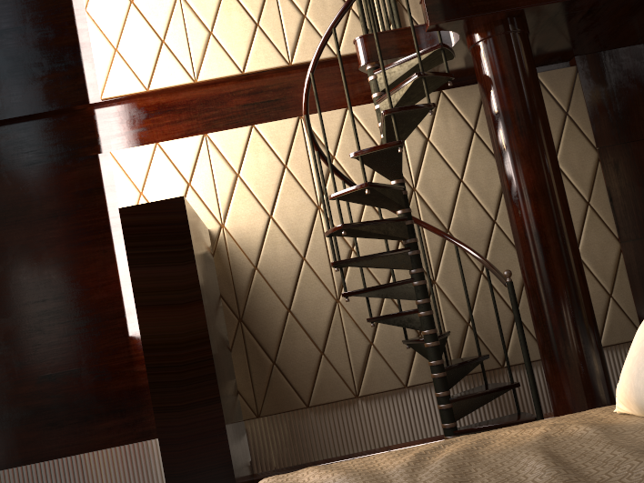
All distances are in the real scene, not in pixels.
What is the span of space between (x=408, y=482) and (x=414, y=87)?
2.53 meters

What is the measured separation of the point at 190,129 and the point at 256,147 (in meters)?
0.45

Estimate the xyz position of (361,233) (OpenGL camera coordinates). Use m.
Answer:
(0.21, 0.04, -4.31)

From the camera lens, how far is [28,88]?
5007mm

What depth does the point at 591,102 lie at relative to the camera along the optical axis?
5.13 m

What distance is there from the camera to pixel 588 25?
4568mm

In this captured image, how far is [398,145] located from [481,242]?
1.25m

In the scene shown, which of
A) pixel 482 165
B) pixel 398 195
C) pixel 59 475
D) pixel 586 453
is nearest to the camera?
pixel 586 453

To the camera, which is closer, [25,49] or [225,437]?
[225,437]

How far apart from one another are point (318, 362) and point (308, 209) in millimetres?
934

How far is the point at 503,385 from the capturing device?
4.45 metres

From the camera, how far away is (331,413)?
4.86 m

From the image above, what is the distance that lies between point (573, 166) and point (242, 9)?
2313mm

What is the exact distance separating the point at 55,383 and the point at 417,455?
9.81ft

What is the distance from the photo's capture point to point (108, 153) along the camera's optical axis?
499cm

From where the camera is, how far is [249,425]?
190 inches

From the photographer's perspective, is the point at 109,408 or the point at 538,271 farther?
the point at 109,408

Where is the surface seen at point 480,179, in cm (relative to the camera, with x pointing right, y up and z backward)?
(99, 39, -505)

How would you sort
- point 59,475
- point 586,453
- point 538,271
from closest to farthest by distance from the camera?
point 586,453 → point 538,271 → point 59,475

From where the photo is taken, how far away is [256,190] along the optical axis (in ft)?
16.3

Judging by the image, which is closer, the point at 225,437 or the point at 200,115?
the point at 225,437

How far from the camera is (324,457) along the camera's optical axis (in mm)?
4831

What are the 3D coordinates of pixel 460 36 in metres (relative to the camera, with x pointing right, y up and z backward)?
(0.74, 1.10, -4.32)
